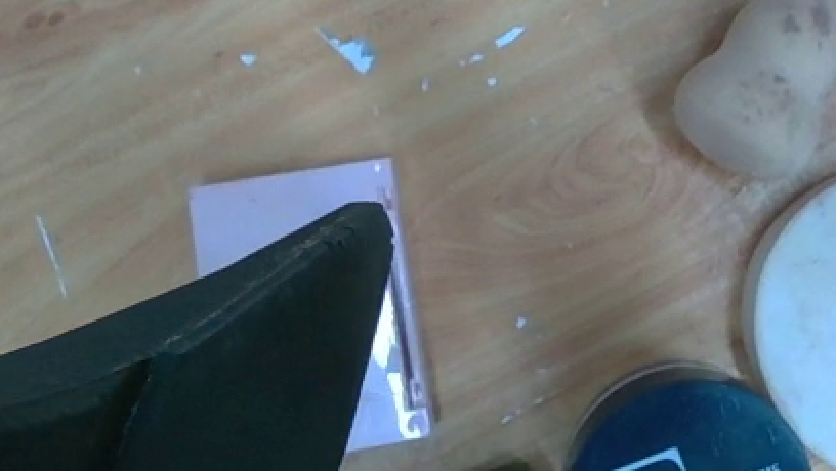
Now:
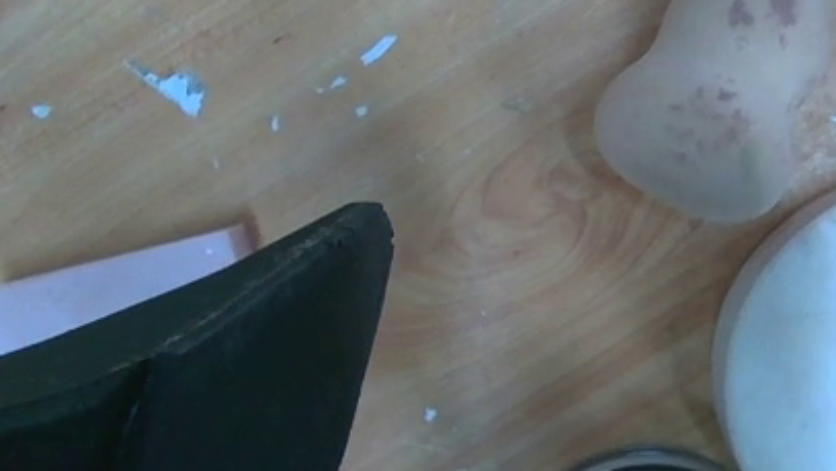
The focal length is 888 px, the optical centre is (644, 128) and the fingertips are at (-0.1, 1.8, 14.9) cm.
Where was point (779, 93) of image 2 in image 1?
[815, 82]
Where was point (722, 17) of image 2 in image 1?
[778, 25]
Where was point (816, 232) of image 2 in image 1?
[829, 198]
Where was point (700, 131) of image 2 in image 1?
[760, 101]
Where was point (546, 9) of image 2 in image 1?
[636, 19]
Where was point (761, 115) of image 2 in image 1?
[803, 96]
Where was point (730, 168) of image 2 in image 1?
[780, 130]
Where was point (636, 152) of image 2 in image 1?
[711, 116]
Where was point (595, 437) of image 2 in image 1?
[648, 349]
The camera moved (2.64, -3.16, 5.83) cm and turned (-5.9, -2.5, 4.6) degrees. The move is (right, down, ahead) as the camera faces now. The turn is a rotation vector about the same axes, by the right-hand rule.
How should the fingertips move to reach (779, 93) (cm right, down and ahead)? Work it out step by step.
Same point in image 1: (815, 82)
Lens distortion: small
Without the rotation = (815, 82) rotated by (5.9, 2.5, -4.6) degrees = (850, -27)
Shift in y = -27 - 93 = -120 px
Pixels from centre = -27 - 128 = -155 px
Depth = (focal length · move down - pixels from centre · move ahead) / shift = (888 · (-3.16) - (-155) · 5.83) / (-120) = (-2806.08 - (-903.65)) / (-120) = -1902.43 / (-120) = 15.9 cm
Right of the camera = (x - centre x) · depth / focal length = (779 - 644) · 15.9 / 888 = 2.4 cm
Down from the camera = (y - centre y) · depth / focal length = (93 - 128) · 15.9 / 888 = -0.6 cm
Offset = (right, down, depth) - fingertips = (2.4, -0.6, 15.9) - (-0.1, 1.8, 14.9) = (2.5, -2.4, 1.0) cm
Between the fingers? no
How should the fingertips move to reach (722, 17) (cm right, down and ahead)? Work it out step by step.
Same point in image 1: (778, 25)
Lens distortion: small
Without the rotation = (778, 25) rotated by (5.9, 2.5, -4.6) degrees = (808, -83)
Shift in y = -83 - 17 = -100 px
Pixels from centre = -83 - 128 = -211 px
Depth = (focal length · move down - pixels from centre · move ahead) / shift = (888 · (-3.16) - (-211) · 5.83) / (-100) = (-2806.08 - (-1230.13)) / (-100) = -1575.95 / (-100) = 15.8 cm
Right of the camera = (x - centre x) · depth / focal length = (722 - 644) · 15.8 / 888 = 1.4 cm
Down from the camera = (y - centre y) · depth / focal length = (17 - 128) · 15.8 / 888 = -2.0 cm
Offset = (right, down, depth) - fingertips = (1.4, -2.0, 15.8) - (-0.1, 1.8, 14.9) = (1.5, -3.8, 0.9) cm
Between the fingers? no
